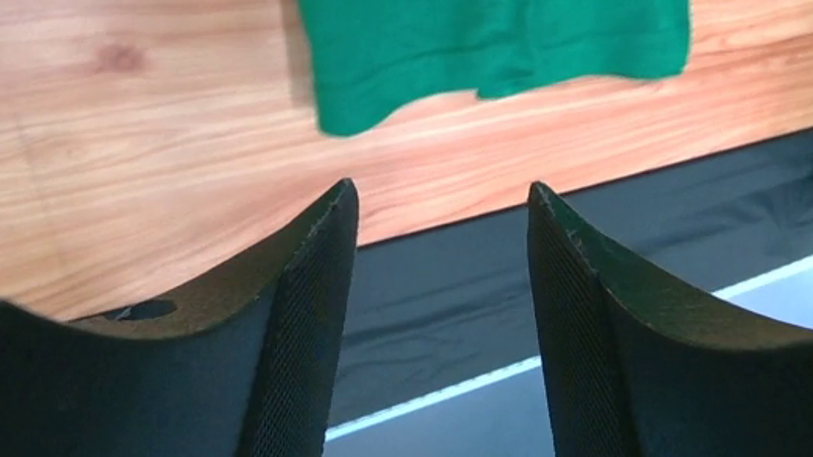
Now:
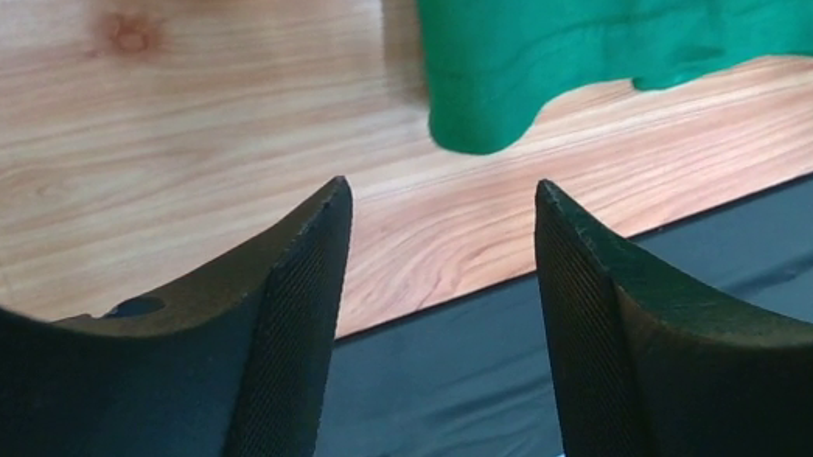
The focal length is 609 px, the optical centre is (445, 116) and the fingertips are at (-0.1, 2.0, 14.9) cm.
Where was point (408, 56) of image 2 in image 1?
[304, 73]
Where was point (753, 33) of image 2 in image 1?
[572, 59]
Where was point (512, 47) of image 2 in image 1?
[364, 68]
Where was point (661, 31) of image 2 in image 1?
[486, 58]
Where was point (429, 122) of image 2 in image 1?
[317, 117]
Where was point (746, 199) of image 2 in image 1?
[601, 185]
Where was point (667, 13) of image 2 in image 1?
[489, 45]
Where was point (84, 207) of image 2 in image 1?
[96, 164]
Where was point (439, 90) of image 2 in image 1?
[319, 96]
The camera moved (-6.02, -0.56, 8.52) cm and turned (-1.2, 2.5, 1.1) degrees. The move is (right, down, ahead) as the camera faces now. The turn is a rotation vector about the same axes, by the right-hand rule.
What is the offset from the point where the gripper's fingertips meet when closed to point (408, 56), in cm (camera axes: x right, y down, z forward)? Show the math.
In image 1: (304, 73)
Lens distortion: small
With the camera's turn undone = (304, 73) rotated by (1.2, -2.5, -1.1) degrees = (275, 63)
Shift in x = 275 − 408 = -133 px
Pixels from centre = 275 − 445 = -170 px
Depth = (focal length × move right − pixels from centre × move ahead) / shift = (609 × (-6.02) − (-170) × 8.52) / (-133) = (-3666.18 − (-1448.4)) / (-133) = -2217.78 / (-133) = 16.7 cm
Right of the camera = (x − centre x) × depth / focal length = (408 − 445) × 16.7 / 609 = -1.0 cm
Down from the camera = (y − centre y) × depth / focal length = (56 − 116) × 16.7 / 609 = -1.6 cm
Offset = (right, down, depth) − fingertips = (-1.0, -1.6, 16.7) − (-0.1, 2.0, 14.9) = (-0.9, -3.6, 1.8) cm
Between the fingers? no
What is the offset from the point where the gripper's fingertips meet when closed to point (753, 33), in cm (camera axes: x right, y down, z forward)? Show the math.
In image 1: (572, 59)
Lens distortion: small
With the camera's turn undone = (572, 59) rotated by (1.2, -2.5, -1.1) degrees = (544, 44)
Shift in x = 544 − 753 = -209 px
Pixels from centre = 544 − 445 = 99 px
Depth = (focal length × move right − pixels from centre × move ahead) / shift = (609 × (-6.02) − 99 × 8.52) / (-209) = (-3666.18 − 843.48) / (-209) = -4509.66 / (-209) = 21.6 cm
Right of the camera = (x − centre x) × depth / focal length = (753 − 445) × 21.6 / 609 = 10.9 cm
Down from the camera = (y − centre y) × depth / focal length = (33 − 116) × 21.6 / 609 = -2.9 cm
Offset = (right, down, depth) − fingertips = (10.9, -2.9, 21.6) − (-0.1, 2.0, 14.9) = (11.0, -4.9, 6.7) cm
Between the fingers? no
